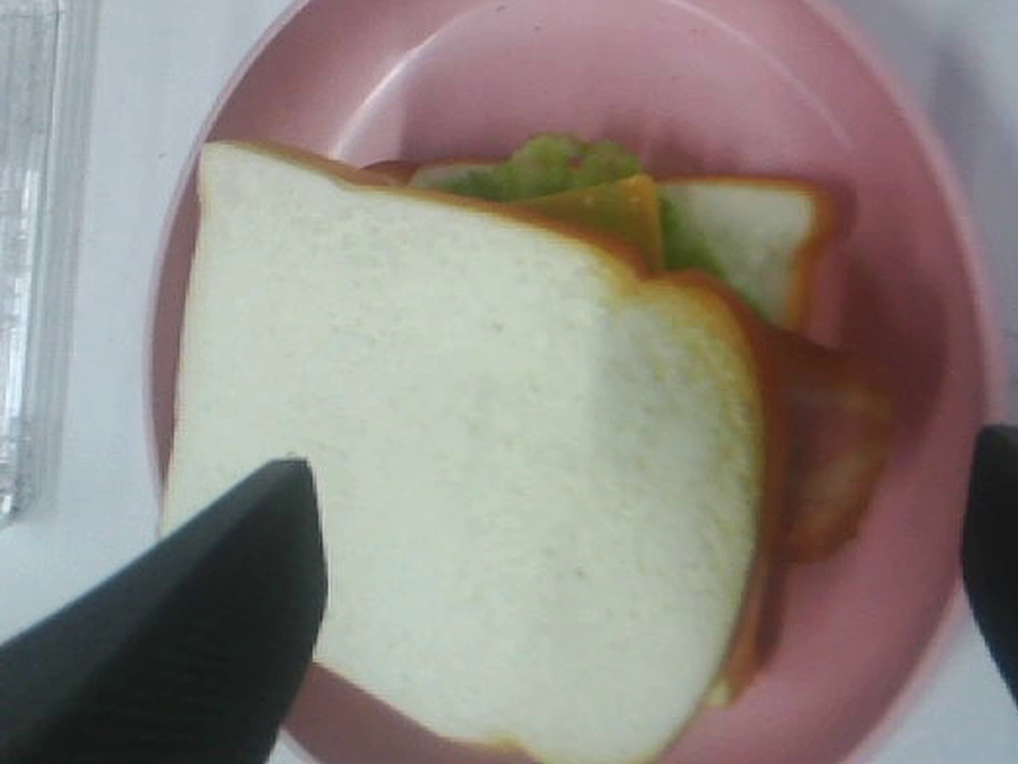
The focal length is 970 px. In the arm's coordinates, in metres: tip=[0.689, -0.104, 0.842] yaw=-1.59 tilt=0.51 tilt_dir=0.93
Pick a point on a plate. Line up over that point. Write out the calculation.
Plate: pixel (600, 16)
Where the gripper would land: (739, 423)
Gap right in the image ≈ -0.050 m
Gap up in the image ≈ 0.078 m
Image right, in the arm's axes = (cos(yaw), sin(yaw)) = (cos(-1.59), sin(-1.59)) = (-0.019, -1.000)
Image up, in the arm's axes = (-sin(yaw), cos(yaw)) = (1.000, -0.019)
Move = gap right · image right + gap up · image up = -0.050 · (-0.019, -1.000) + 0.078 · (1.000, -0.019) = (0.079, 0.049) m
Target = tip + move = (0.689, -0.104) + (0.079, 0.049) = (0.768, -0.055) m
Distance to move = √(0.079² + 0.049²) = 0.093 m
Lined up already (within 0.02 m)? 0.093 ≥ 0.02, so no
